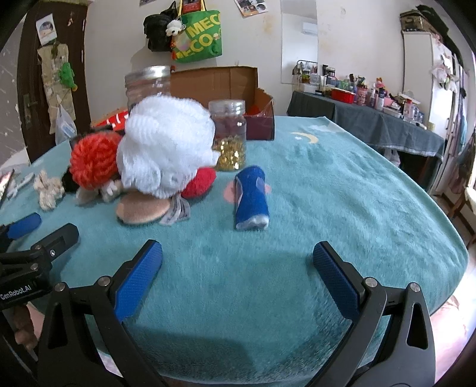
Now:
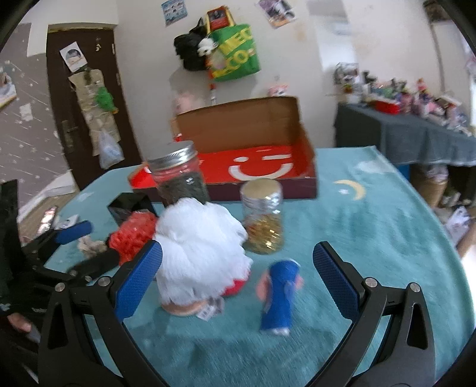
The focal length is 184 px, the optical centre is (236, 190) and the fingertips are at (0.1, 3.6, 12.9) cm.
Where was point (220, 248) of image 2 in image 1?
[193, 122]
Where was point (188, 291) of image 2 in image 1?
[155, 171]
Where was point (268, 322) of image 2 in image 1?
[244, 213]
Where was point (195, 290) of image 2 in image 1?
[163, 172]
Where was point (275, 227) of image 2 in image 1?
[238, 149]
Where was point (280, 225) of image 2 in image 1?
[243, 147]
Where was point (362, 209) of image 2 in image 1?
[317, 148]
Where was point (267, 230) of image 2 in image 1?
[230, 150]
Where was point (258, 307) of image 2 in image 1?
[228, 207]
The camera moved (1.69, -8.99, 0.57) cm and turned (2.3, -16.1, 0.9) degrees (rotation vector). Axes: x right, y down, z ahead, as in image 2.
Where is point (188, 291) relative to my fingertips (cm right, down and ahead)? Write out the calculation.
Match in image 1: (155, 171)
Lens distortion: too large to triangulate
Estimated depth ≈ 12.3 cm
Right of the camera ≈ -3.7 cm
Down from the camera ≈ 7.8 cm
Offset = (right, down, depth) - fingertips = (-3.7, 7.8, 12.3) - (0.1, 3.6, 12.9) = (-3.8, 4.2, -0.6) cm
Is that point where the fingertips would close? no
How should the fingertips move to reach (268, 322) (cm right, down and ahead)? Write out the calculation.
Match in image 1: (244, 213)
Lens distortion: too large to triangulate
Estimated depth ≈ 12.7 cm
Right of the camera ≈ 2.8 cm
Down from the camera ≈ 11.4 cm
Offset = (right, down, depth) - fingertips = (2.8, 11.4, 12.7) - (0.1, 3.6, 12.9) = (2.7, 7.8, -0.2) cm
Is that point where the fingertips would close? no
